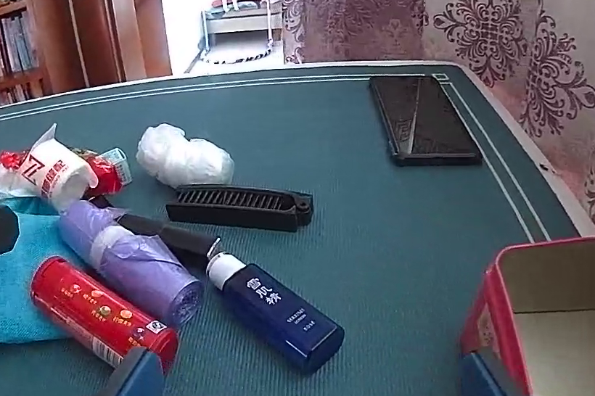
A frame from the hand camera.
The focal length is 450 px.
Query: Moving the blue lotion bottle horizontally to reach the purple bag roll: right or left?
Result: Left.
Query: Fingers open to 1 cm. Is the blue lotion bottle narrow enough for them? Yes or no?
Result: No.
